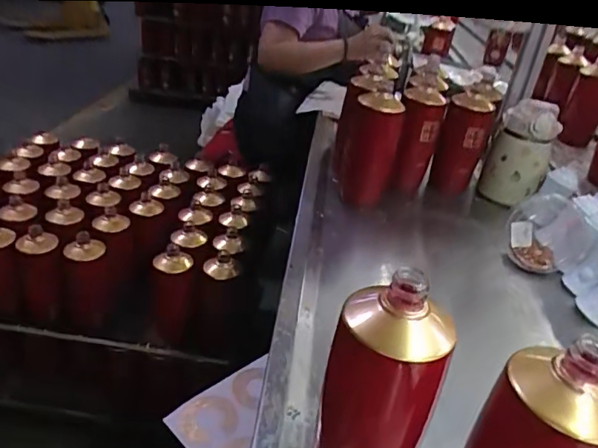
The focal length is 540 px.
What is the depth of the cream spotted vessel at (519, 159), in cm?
100.7
